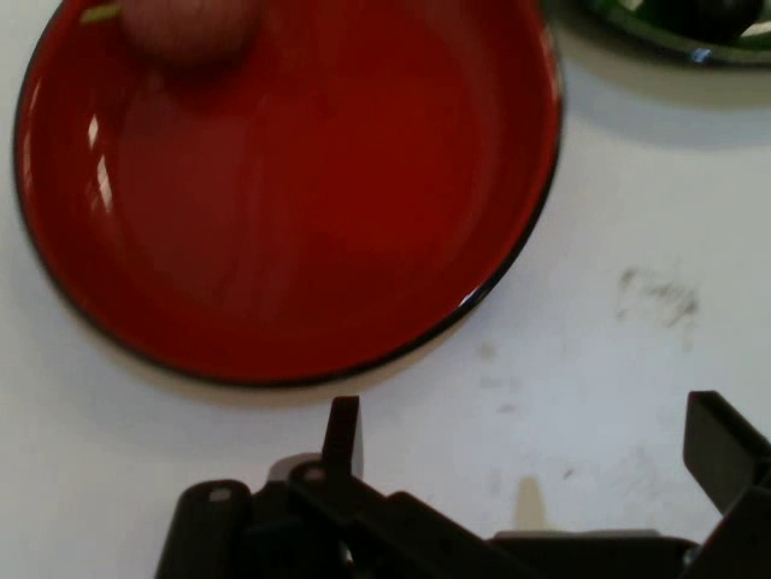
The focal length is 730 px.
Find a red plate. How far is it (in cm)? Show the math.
Location: (282, 217)
Edges: (19, 192), (546, 192)
Span in pixels = 546 - 19 = 527 px
Actual span: about 22.7 cm
Distance from the camera = focal length * actual span / span in pixels = 730 * 22.7 / 527 = 31.4 cm
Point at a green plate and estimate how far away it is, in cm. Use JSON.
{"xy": [641, 18], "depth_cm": 35.3}
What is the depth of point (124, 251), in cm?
33.7
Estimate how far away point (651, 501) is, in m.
0.30
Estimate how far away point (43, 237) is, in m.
0.32
